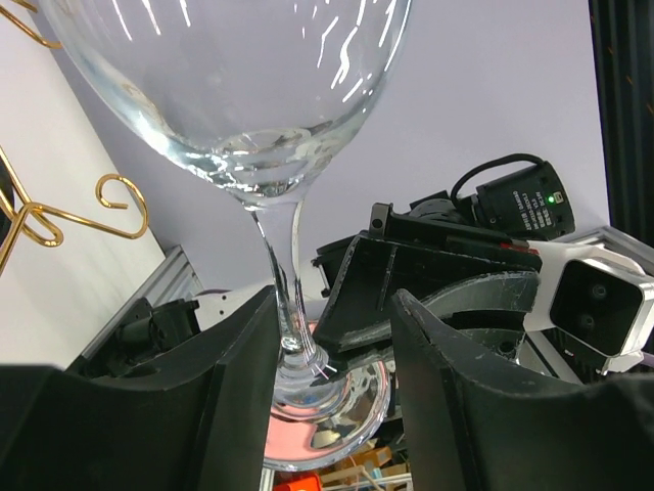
Where in the image can you see the stem?
=> 288,297
is the surface at 421,109 closer than 0.5 m to the camera
=> no
